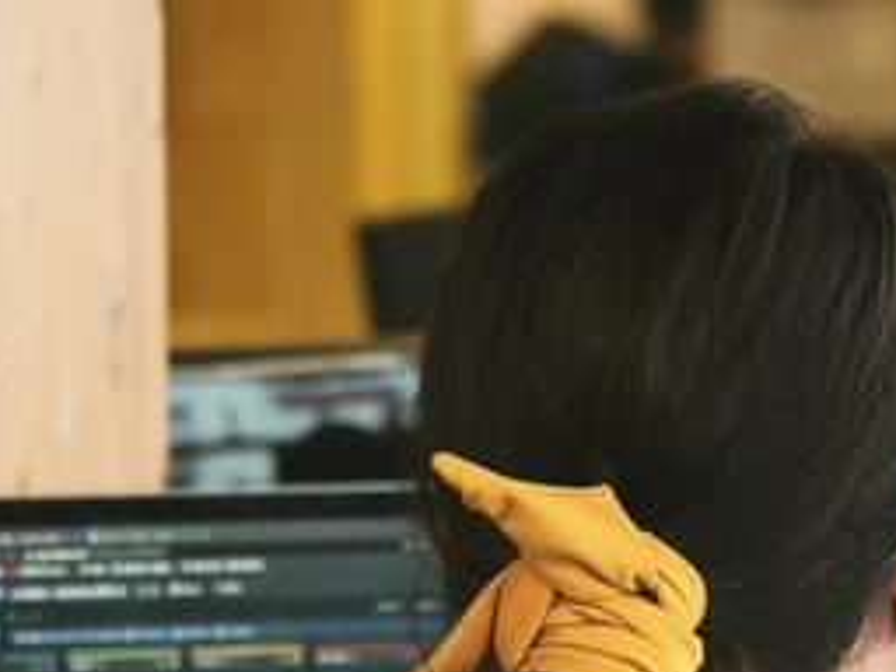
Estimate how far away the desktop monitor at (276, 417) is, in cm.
329.3
